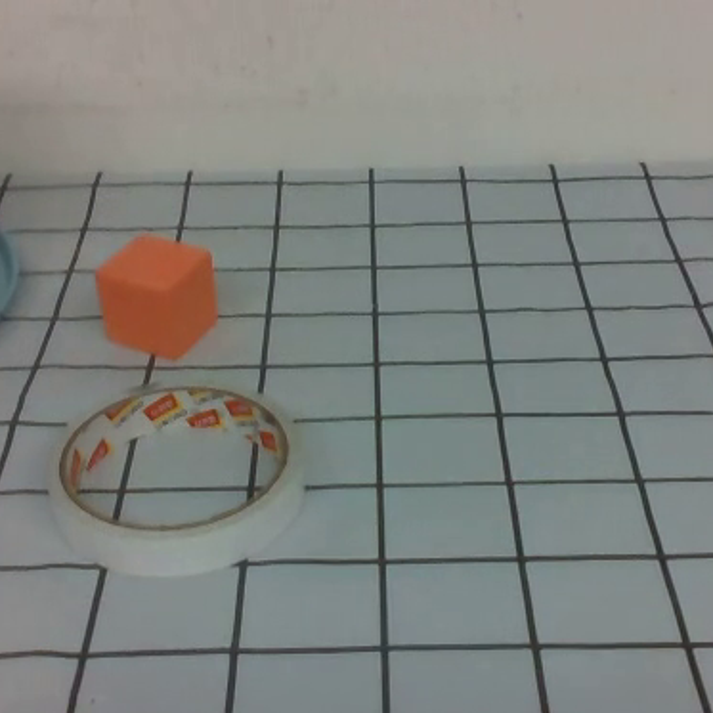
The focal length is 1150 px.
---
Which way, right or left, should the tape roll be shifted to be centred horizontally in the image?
Right.
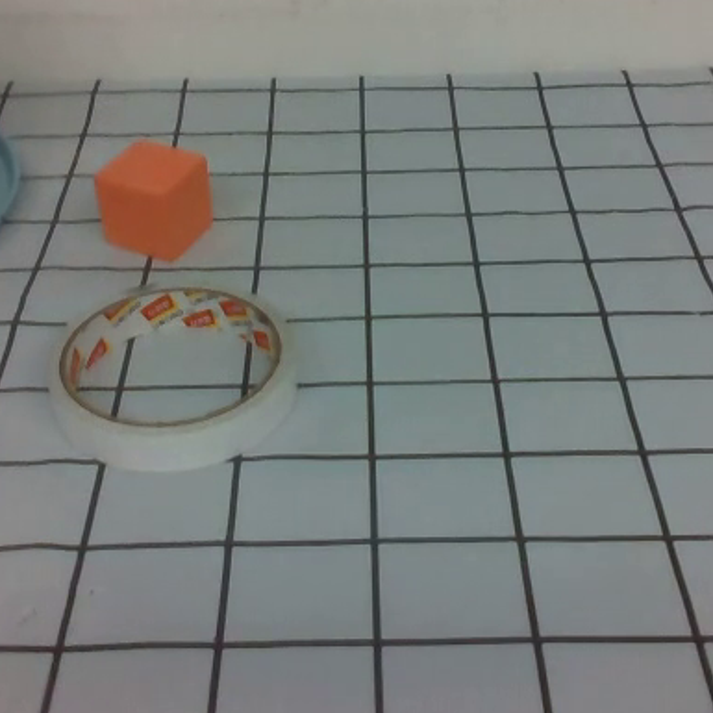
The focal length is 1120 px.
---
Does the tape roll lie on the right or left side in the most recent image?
Left.
